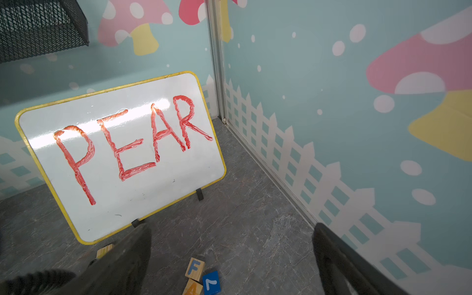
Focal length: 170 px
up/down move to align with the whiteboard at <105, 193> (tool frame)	down 16.5cm
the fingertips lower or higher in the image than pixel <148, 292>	higher
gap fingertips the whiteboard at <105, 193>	38.8cm
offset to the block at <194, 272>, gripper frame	left 7.6cm, down 26.9cm, forward 12.0cm
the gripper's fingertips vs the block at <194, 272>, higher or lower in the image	higher
